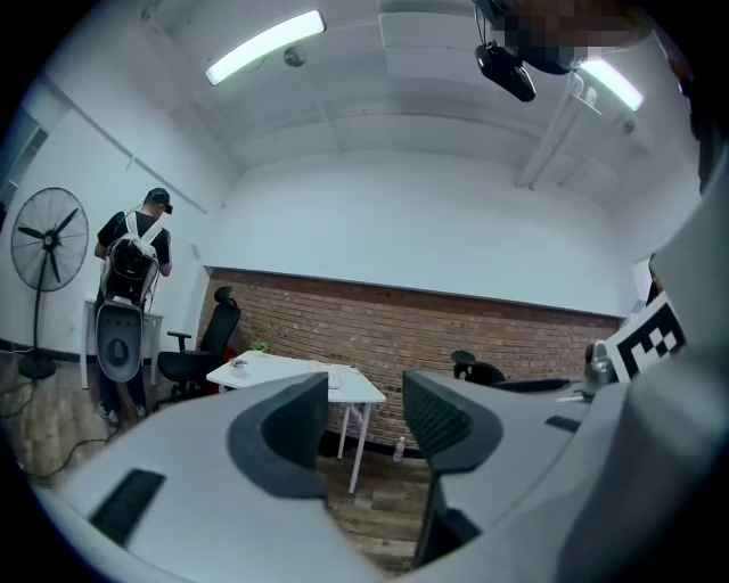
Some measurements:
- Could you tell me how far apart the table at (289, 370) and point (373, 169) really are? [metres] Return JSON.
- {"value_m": 2.00}
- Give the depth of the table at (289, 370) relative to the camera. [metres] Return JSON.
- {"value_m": 0.87}
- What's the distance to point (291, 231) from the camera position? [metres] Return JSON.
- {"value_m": 1.60}
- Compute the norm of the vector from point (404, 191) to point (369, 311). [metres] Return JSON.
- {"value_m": 1.18}
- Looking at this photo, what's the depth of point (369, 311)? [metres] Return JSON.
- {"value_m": 1.43}
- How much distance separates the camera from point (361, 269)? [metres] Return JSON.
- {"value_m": 1.38}
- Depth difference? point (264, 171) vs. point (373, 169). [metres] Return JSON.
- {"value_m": 0.35}
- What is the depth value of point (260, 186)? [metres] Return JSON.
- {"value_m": 1.91}
